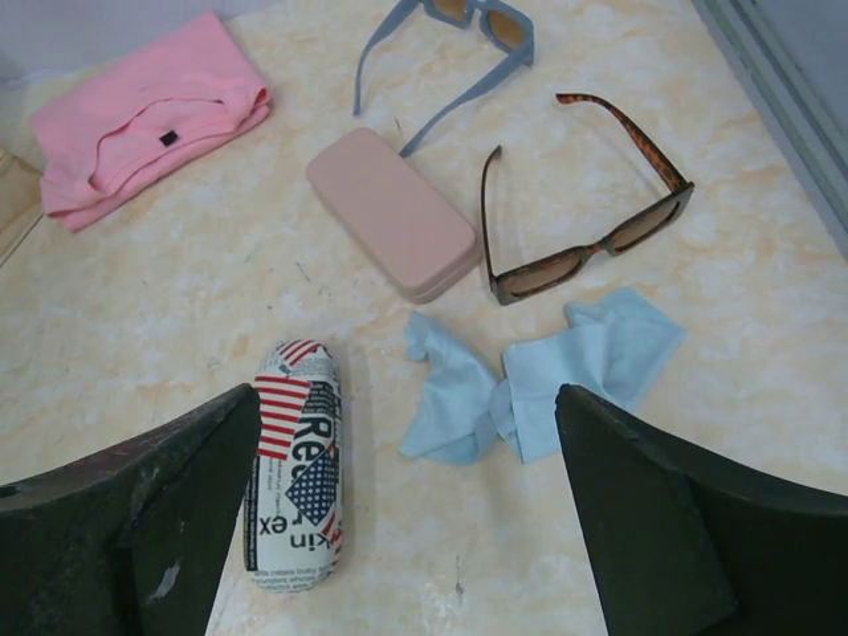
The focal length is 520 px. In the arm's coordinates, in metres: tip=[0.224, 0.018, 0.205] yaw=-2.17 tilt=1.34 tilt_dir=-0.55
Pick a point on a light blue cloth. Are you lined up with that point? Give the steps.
Light blue cloth: pixel (619, 343)
Spot straight below the gripper: (488, 493)
Error right in the picture ≈ 0.091 m
Error up in the picture ≈ 0.088 m
Picture right, in the arm's axes = (cos(yaw), sin(yaw)) = (cos(-2.17), sin(-2.17)) = (-0.564, -0.826)
Picture up, in the arm's axes = (-sin(yaw), cos(yaw)) = (0.826, -0.564)
Move = error right * picture right + error up * picture up = 0.091 * (-0.564, -0.826) + 0.088 * (0.826, -0.564) = (0.021, -0.125) m
New position = tip + move = (0.224, 0.018) + (0.021, -0.125) = (0.245, -0.107) m
Distance to move = sqrt(0.021^2 + (-0.125)^2) = 0.127 m
Lined up (within 0.02 m)? 0.127 >= 0.02, so no
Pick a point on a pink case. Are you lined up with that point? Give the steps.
Pink case: pixel (425, 245)
Spot straight below the gripper: (488, 493)
Error right in the picture ≈ -0.032 m
Error up in the picture ≈ 0.169 m
Picture right, in the arm's axes = (cos(yaw), sin(yaw)) = (cos(-2.17), sin(-2.17)) = (-0.564, -0.826)
Picture up, in the arm's axes = (-sin(yaw), cos(yaw)) = (0.826, -0.564)
Move = error right * picture right + error up * picture up = -0.032 * (-0.564, -0.826) + 0.169 * (0.826, -0.564) = (0.158, -0.069) m
New position = tip + move = (0.224, 0.018) + (0.158, -0.069) = (0.382, -0.051) m
Distance to move = sqrt(0.158^2 + (-0.069)^2) = 0.172 m
Lined up (within 0.02 m)? 0.172 >= 0.02, so no
